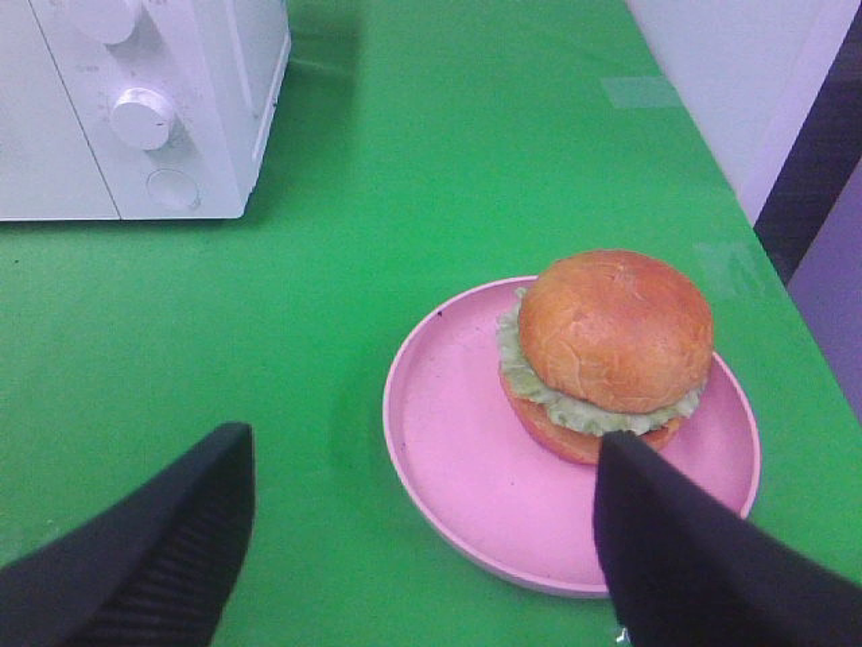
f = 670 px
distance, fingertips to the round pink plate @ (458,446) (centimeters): 28
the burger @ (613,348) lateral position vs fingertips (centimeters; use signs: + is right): 9
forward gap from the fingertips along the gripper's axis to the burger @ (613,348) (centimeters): 20
